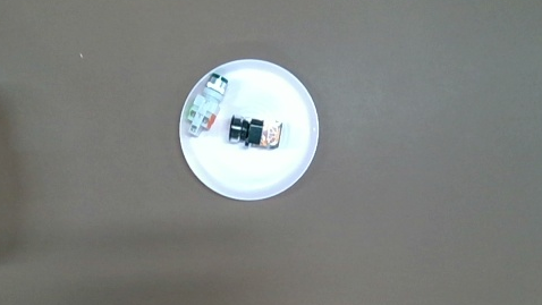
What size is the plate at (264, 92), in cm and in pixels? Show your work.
Physical size ≈ 18.6 cm
Edge pixels: (248, 59), (248, 200)
Size in pixels = 200 − 59 = 141 px
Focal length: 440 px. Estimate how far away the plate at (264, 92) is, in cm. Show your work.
Depth = focal length × physical size ÷ size in pixels = 440 × 18.6 ÷ 141 = 58.0 cm
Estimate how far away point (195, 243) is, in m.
0.616
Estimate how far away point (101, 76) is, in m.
0.597
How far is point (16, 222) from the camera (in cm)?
62.2
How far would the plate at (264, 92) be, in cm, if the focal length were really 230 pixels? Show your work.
Depth = focal length × physical size ÷ size in pixels = 230 × 18.6 ÷ 141 = 30.3 cm
